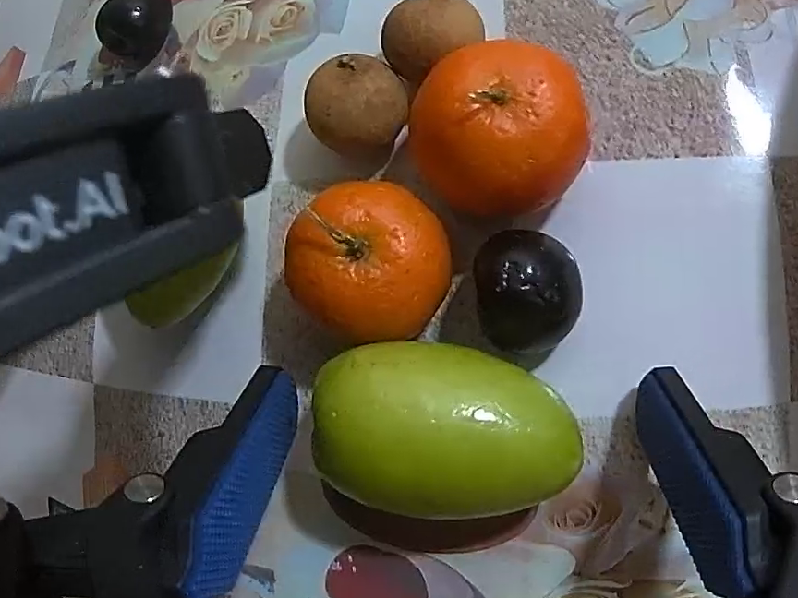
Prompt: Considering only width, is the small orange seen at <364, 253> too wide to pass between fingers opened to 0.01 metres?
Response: yes

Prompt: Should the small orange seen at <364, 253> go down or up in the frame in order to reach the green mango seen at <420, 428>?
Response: down

